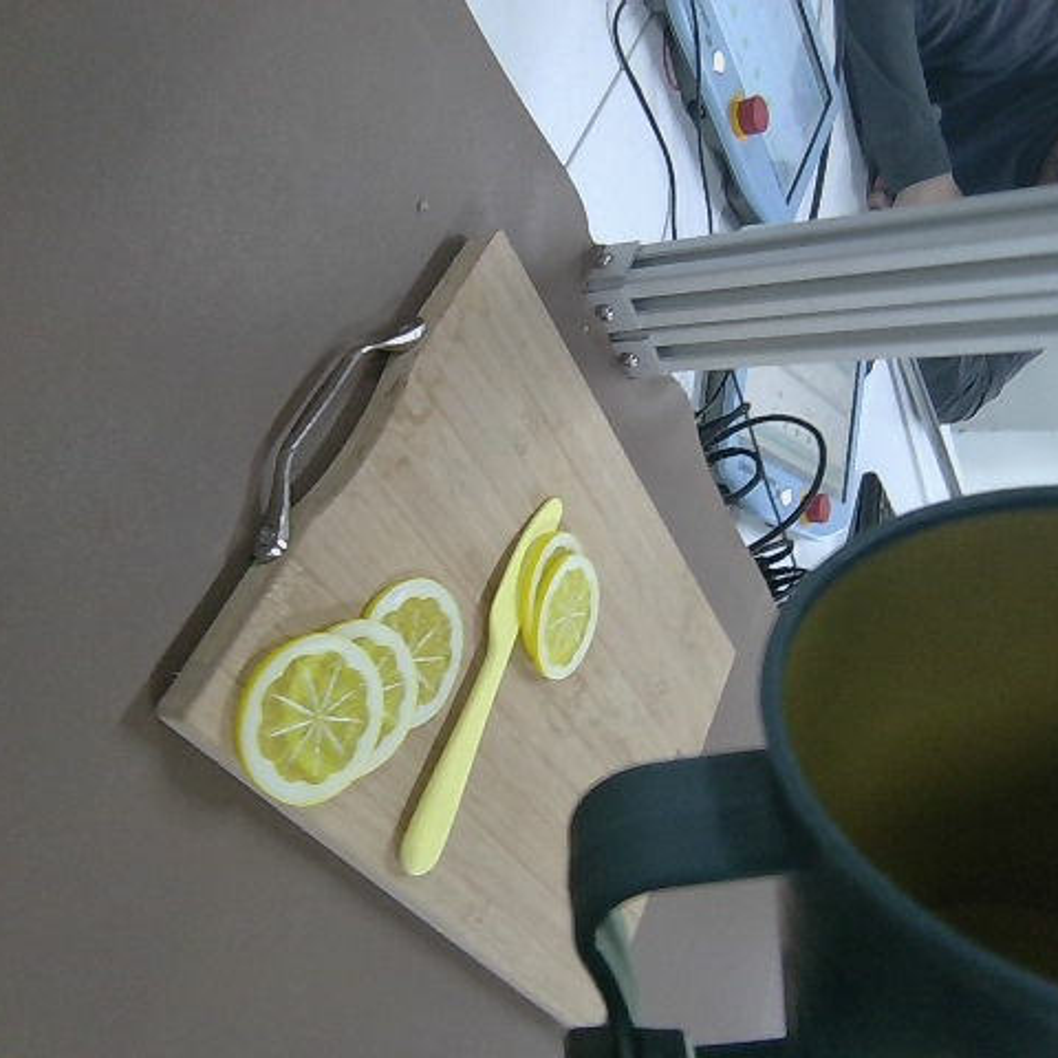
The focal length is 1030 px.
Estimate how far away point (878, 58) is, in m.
1.082
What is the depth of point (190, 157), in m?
0.329
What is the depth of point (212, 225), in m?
0.336
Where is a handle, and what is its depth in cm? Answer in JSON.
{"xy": [428, 832], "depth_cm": 39.9}
